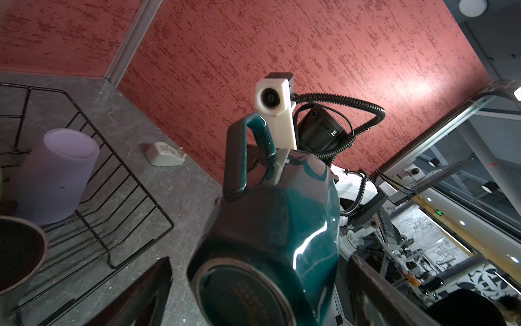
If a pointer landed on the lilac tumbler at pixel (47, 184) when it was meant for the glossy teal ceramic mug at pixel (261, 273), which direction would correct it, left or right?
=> Right
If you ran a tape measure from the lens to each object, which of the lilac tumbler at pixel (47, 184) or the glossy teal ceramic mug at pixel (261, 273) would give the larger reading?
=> The lilac tumbler
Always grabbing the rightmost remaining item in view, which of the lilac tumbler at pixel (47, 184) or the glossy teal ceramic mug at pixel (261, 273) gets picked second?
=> The lilac tumbler
